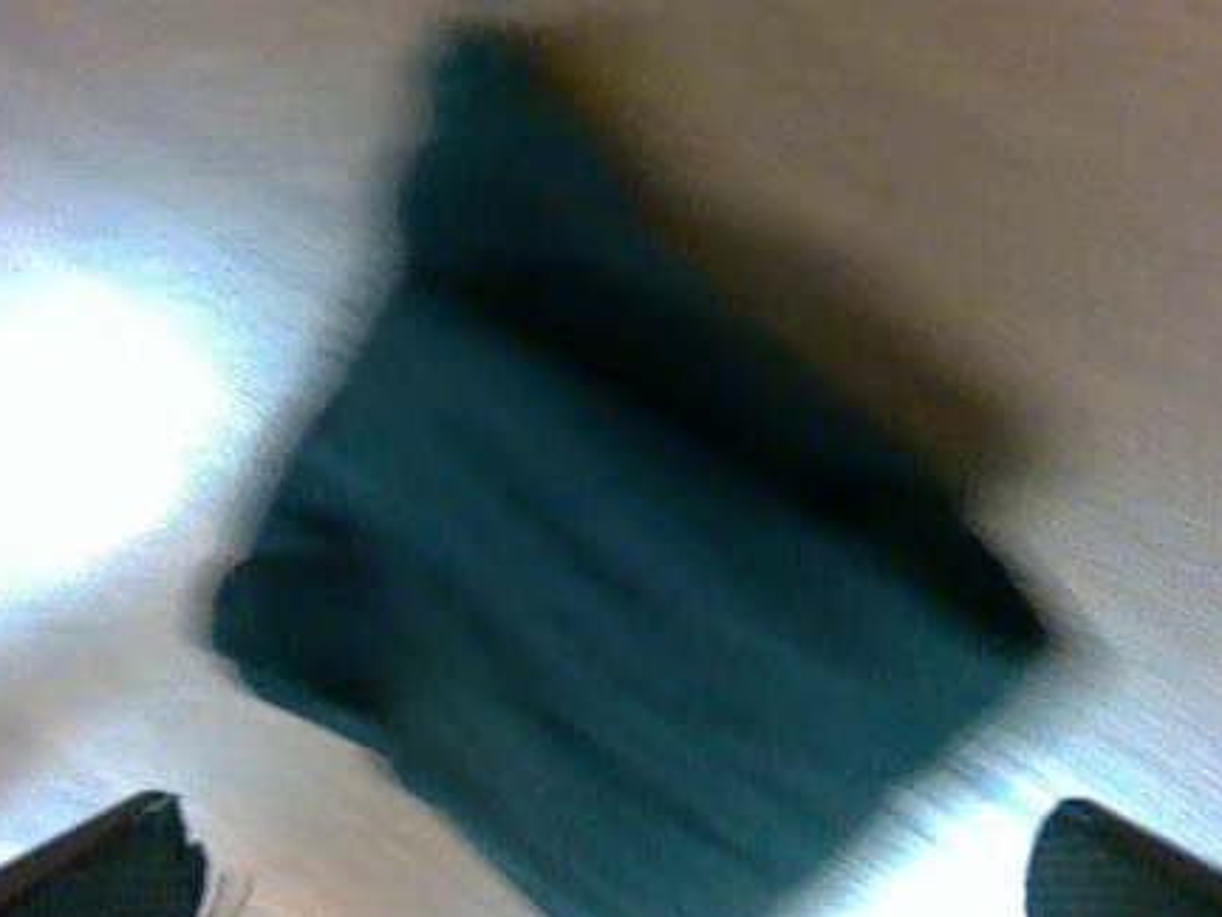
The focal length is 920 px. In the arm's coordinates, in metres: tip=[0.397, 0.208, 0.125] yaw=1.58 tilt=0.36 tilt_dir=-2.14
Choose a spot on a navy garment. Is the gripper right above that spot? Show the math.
Navy garment: at (615, 584)
Going straight down, the gripper lands at: (747, 591)
Gap right in the picture: about -0.028 m
Gap up in the picture: about -0.003 m
Picture right, in the arm's axes = (cos(yaw), sin(yaw)) = (cos(1.58), sin(1.58)) = (-0.009, 1.000)
Picture up, in the arm's axes = (-sin(yaw), cos(yaw)) = (-1.000, -0.009)
Move = gap right * picture right + gap up * picture up = -0.028 * (-0.009, 1.000) + (-0.003) * (-1.000, -0.009) = (0.003, -0.028) m
New position = tip + move = (0.397, 0.208) + (0.003, -0.028) = (0.400, 0.180) m
Distance to move = sqrt(0.003^2 + (-0.028)^2) = 0.028 m
Lined up (within 0.02 m)? 0.028 >= 0.02, so no
